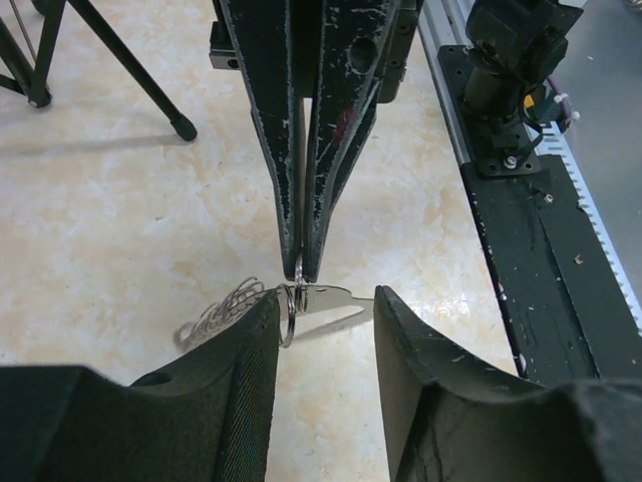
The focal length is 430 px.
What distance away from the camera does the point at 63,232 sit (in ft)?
1.277

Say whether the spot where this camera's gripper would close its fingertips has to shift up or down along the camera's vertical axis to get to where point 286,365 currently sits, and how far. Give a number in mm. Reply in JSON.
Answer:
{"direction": "down", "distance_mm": 80}

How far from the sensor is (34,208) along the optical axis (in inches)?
15.71

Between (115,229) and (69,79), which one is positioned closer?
(115,229)

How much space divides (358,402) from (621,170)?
38.7 cm

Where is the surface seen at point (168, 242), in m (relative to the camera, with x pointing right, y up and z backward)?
(-0.138, -0.001, -0.392)

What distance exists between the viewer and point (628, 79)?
1.774ft

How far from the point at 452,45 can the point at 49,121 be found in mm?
468

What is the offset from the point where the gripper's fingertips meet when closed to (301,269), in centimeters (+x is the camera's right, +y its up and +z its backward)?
(-1.0, 0.9, -0.6)

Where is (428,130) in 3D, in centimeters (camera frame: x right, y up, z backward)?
(12.0, 12.3, -48.0)

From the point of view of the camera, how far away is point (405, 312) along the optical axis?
0.122 m

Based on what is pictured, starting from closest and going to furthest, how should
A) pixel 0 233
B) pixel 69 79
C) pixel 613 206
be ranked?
1. pixel 0 233
2. pixel 613 206
3. pixel 69 79

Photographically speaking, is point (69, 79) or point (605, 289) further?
point (69, 79)

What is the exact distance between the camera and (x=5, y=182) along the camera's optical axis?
1.345 ft

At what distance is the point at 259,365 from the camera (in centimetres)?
9.9

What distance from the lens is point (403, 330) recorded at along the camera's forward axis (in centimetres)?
10.5

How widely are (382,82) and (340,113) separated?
0.044m

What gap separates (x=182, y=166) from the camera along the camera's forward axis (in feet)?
1.417

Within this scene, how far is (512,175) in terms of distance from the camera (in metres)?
0.446

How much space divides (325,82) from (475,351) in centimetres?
30.5

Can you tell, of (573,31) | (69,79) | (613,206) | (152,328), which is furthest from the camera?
(573,31)

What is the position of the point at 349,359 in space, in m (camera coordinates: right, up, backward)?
(0.023, -0.097, -0.354)

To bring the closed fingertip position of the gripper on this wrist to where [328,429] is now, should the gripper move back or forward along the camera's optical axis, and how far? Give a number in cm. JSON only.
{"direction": "forward", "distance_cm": 17.9}

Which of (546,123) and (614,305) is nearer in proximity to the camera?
(614,305)

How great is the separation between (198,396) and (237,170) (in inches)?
15.57

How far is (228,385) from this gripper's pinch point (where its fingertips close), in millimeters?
77

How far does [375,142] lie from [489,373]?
0.405 meters
